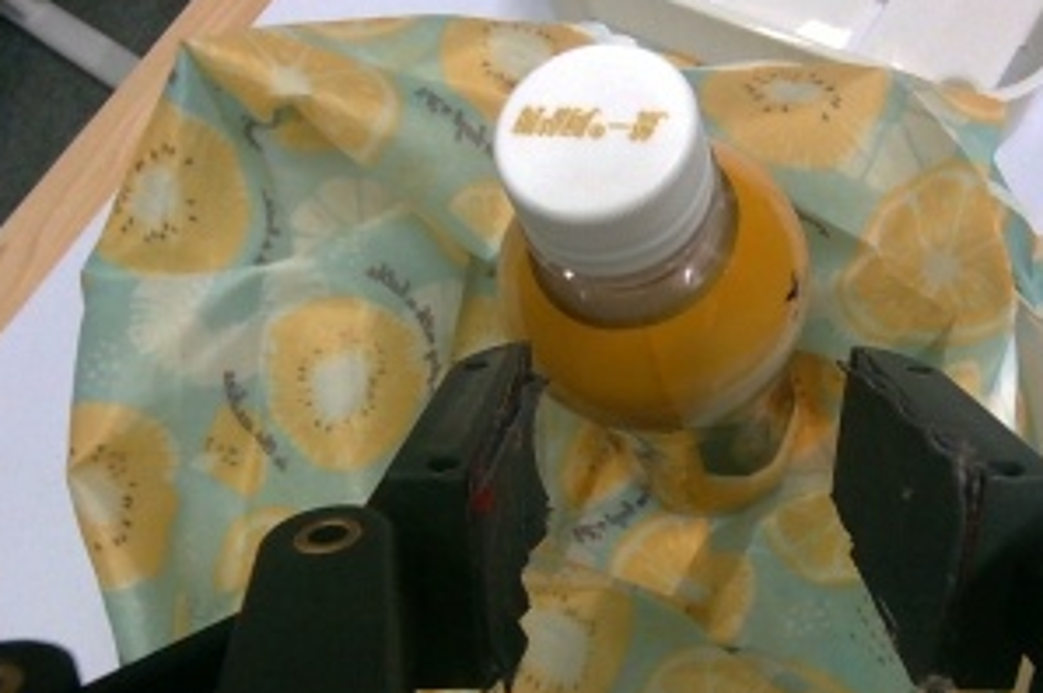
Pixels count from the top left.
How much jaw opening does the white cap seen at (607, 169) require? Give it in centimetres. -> 2.8
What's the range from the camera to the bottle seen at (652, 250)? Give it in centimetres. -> 11.1
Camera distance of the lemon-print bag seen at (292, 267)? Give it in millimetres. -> 202
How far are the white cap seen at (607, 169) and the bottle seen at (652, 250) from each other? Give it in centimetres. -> 1.4
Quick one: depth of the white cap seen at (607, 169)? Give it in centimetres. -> 10.2
